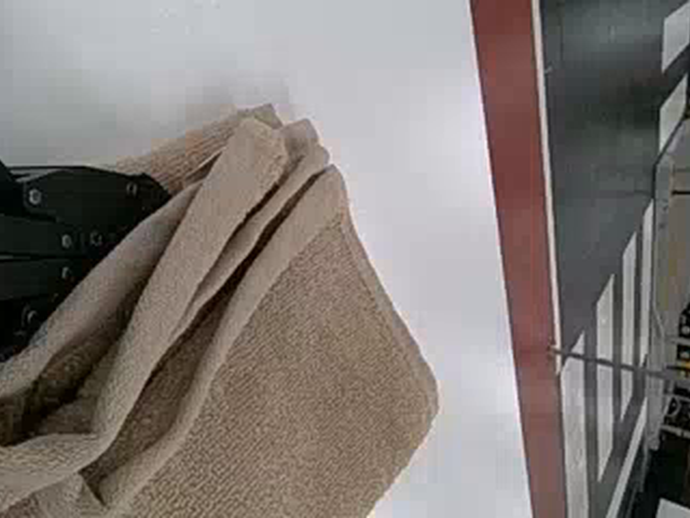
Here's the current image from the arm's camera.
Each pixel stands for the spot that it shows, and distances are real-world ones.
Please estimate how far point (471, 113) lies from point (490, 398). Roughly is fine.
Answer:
23 centimetres
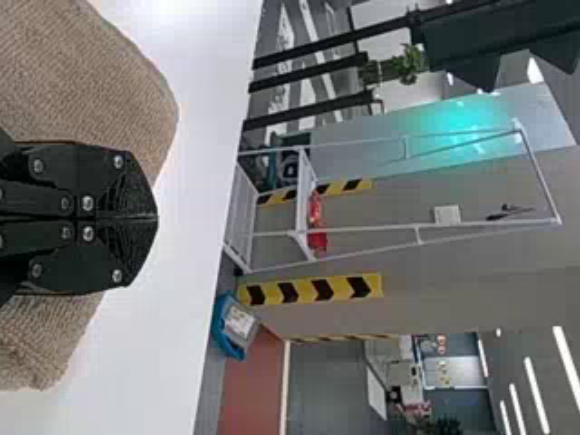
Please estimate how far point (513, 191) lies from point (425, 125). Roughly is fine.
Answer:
69 centimetres
